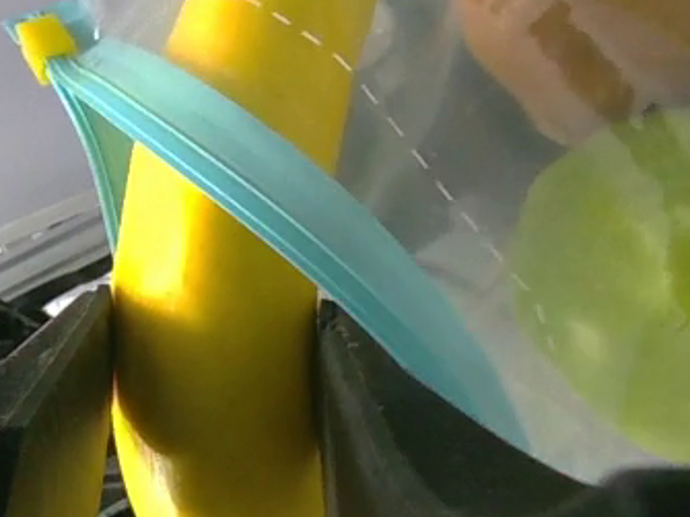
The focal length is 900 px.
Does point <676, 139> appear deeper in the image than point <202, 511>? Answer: Yes
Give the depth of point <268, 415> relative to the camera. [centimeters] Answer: 13.3 cm
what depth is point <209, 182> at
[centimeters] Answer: 12.3 cm
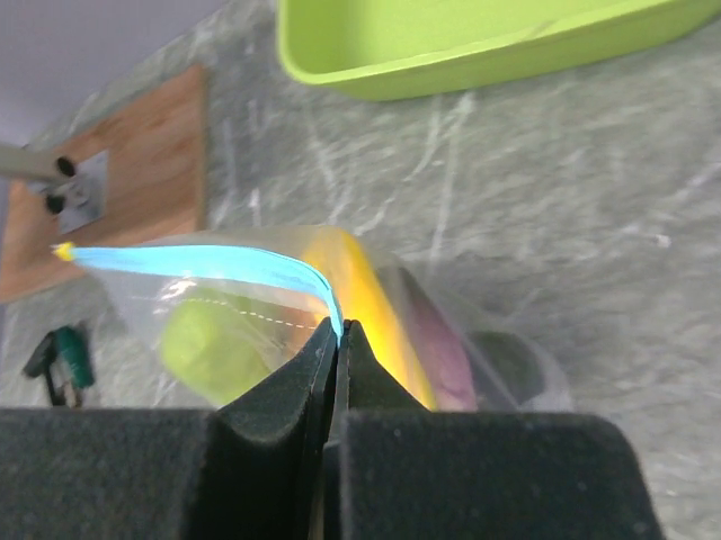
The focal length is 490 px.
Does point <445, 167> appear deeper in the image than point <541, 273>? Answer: Yes
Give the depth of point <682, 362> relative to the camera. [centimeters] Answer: 29.3 cm
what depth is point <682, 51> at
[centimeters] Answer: 32.9 cm
